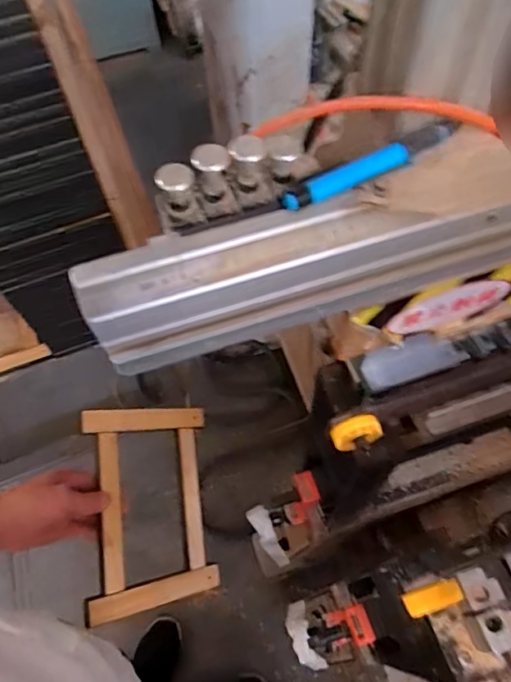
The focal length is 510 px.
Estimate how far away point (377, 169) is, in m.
0.294
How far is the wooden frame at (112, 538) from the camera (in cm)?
65.0
